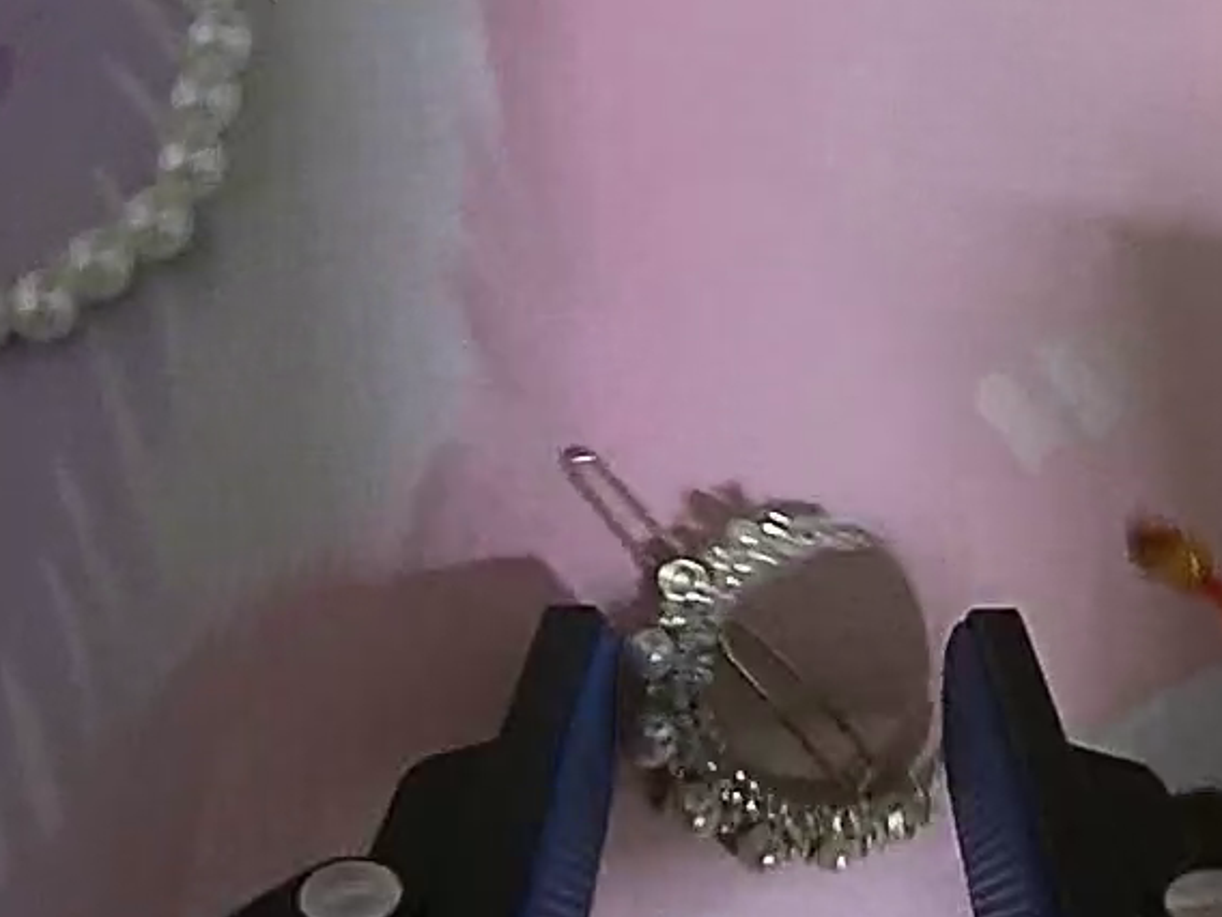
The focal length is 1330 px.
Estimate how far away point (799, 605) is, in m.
0.136
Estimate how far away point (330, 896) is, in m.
0.079
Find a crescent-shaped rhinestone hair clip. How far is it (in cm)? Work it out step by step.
Position in the image: (782, 728)
Edges: (732, 488), (819, 866)
Apparent size = sqrt((819 - 732)**2 + (866 - 488)**2) = 388 px
Physical size ~ 4.1 cm
Depth = focal length * physical size / apparent size = 1330 * 4.1 / 388 = 14.1 cm
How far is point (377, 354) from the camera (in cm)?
13.4
